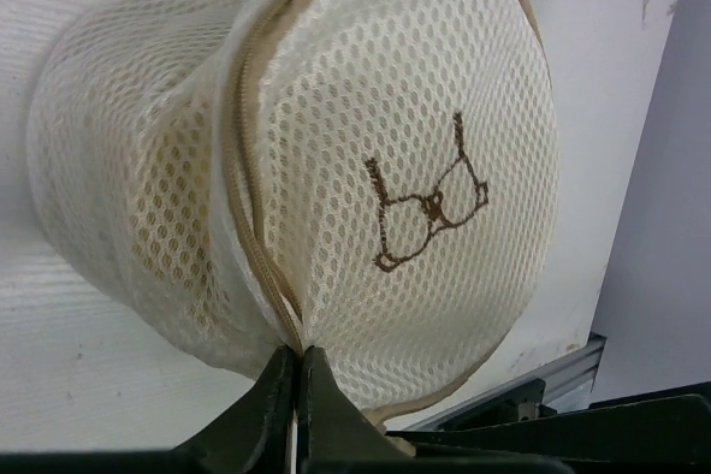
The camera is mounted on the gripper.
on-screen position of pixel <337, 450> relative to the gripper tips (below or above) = below
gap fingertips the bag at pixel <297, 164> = 0.058 m
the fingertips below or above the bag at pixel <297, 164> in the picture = below
